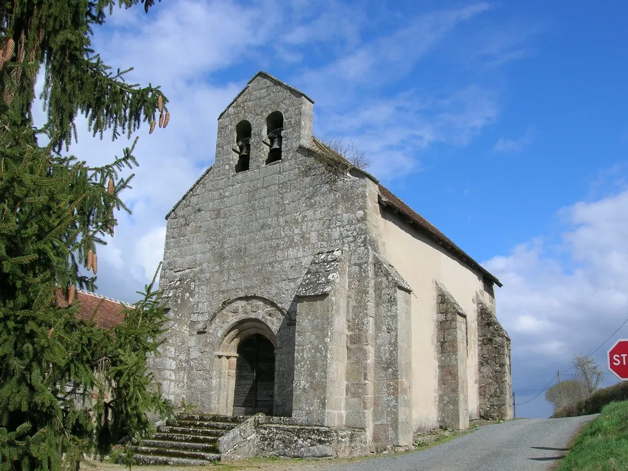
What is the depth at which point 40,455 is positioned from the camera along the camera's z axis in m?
5.91

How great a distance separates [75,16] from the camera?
956 cm

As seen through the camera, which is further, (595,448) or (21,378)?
(595,448)

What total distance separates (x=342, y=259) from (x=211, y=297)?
12.4 ft

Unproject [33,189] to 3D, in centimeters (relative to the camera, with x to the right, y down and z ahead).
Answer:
(-289, -47, 605)

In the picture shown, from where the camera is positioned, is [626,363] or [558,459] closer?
[626,363]

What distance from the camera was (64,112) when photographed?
9.59 meters

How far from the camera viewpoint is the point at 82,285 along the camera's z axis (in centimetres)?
800

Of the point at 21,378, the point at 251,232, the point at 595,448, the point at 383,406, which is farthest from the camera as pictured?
the point at 251,232

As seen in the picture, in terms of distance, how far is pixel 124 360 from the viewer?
21.8 feet

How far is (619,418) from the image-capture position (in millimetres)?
10406

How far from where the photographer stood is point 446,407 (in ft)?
46.5

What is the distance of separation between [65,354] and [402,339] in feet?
23.1

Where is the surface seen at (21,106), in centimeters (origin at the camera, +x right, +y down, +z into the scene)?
(-438, -193, 880)

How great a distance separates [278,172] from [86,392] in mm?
8194

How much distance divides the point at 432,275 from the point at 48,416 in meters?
10.9

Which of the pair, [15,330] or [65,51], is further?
[65,51]

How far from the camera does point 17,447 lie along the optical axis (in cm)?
589

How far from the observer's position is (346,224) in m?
12.6

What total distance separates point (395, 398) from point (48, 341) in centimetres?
710

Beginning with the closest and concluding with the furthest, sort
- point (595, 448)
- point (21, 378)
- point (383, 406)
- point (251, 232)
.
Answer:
point (21, 378) < point (595, 448) < point (383, 406) < point (251, 232)

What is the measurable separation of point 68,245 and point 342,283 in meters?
6.53

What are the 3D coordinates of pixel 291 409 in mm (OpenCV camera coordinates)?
(-472, 3565, 12039)
